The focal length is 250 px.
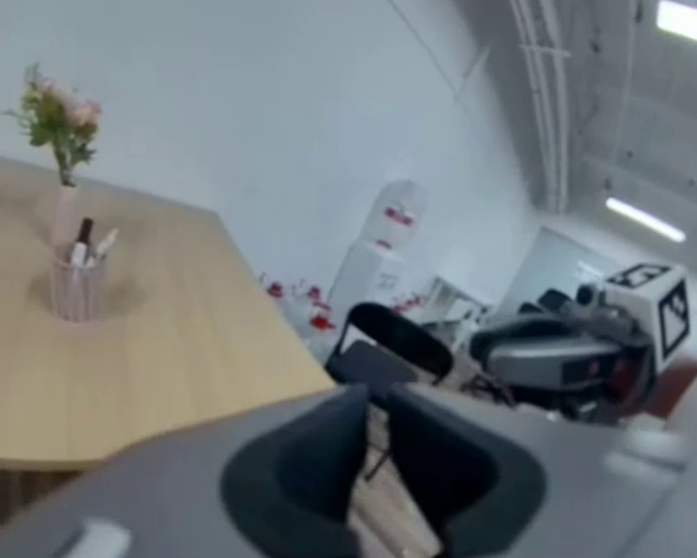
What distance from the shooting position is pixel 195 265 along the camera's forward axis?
1.928 feet

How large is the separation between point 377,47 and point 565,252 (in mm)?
5046

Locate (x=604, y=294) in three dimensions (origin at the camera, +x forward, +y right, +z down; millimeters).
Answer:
(160, 224, 17)

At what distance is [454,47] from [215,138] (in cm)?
176.0

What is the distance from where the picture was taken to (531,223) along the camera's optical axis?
426.8 centimetres

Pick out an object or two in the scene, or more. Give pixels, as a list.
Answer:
- pen holder (79, 284)

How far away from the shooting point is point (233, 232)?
3.860 ft

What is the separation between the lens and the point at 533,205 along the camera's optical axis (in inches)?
160.73

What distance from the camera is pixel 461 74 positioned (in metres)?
1.487

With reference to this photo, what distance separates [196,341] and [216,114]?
0.945 metres

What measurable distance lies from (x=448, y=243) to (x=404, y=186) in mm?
1268

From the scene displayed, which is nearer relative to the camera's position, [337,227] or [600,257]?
[337,227]

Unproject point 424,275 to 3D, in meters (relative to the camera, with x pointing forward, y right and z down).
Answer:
(2.568, 0.798, -0.031)

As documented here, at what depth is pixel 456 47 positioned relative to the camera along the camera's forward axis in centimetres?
132.1

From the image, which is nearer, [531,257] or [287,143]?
[287,143]

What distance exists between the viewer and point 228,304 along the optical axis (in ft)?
1.717

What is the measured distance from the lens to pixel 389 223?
1572mm

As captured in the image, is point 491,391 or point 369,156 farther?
point 491,391
